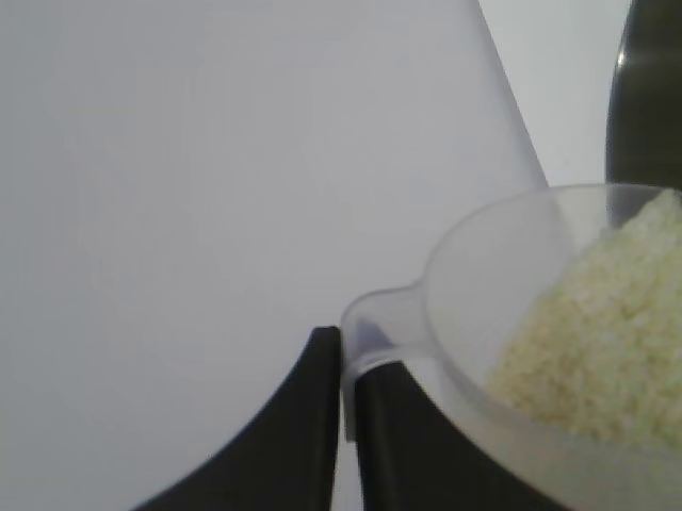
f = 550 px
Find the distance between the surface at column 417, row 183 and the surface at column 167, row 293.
about 23.9 cm

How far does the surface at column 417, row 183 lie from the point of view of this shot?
about 50.9 cm

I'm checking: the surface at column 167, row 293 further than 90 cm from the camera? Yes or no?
no

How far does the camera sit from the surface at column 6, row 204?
about 42.8 cm

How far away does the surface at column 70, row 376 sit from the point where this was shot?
about 42.8 cm

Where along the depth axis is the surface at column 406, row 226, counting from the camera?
about 49.9 cm

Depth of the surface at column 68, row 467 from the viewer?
about 41.9 cm

